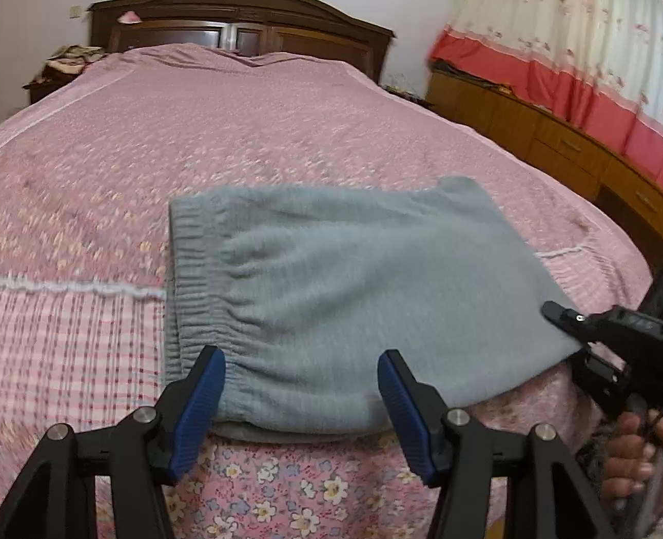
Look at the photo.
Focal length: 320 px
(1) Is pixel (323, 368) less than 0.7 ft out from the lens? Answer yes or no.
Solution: Yes
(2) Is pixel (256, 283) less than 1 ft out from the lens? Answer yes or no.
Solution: Yes
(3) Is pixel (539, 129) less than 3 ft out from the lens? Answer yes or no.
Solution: No
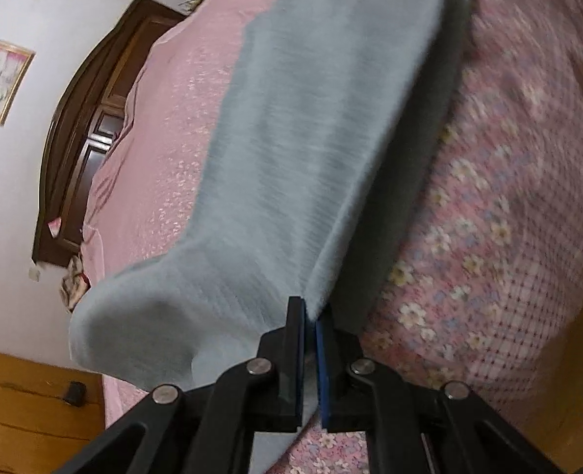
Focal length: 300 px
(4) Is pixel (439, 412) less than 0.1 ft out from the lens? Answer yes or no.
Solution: No
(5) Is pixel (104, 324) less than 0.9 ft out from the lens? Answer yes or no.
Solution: Yes
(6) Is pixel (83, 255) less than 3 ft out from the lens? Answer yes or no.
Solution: No
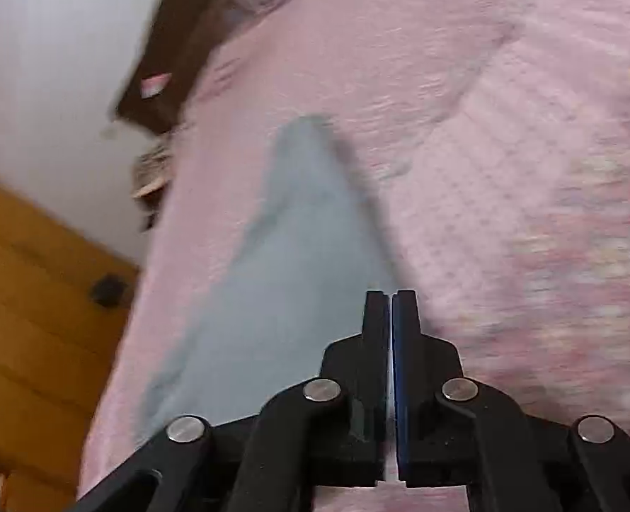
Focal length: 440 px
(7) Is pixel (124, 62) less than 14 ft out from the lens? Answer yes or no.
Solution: Yes
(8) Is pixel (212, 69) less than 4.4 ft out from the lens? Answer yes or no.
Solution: No
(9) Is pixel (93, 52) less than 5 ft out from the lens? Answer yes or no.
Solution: No
